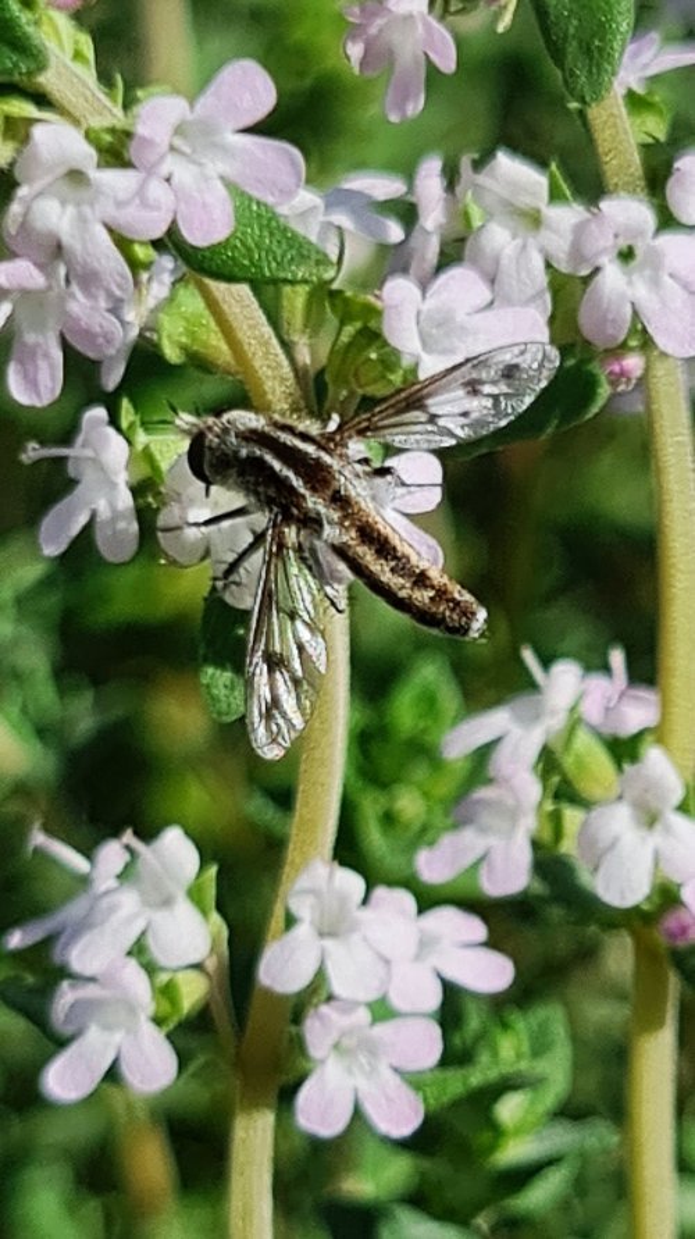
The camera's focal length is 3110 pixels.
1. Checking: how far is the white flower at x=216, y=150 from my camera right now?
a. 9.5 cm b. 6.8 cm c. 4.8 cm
a. 9.5 cm
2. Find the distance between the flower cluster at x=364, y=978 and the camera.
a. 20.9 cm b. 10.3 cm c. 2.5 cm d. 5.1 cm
b. 10.3 cm
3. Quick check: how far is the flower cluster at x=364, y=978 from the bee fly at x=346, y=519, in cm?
1.5 cm.
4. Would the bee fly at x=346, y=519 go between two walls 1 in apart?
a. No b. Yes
b. Yes
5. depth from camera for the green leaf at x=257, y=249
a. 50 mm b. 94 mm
b. 94 mm
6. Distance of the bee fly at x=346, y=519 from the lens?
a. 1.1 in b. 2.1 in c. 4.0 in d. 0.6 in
c. 4.0 in
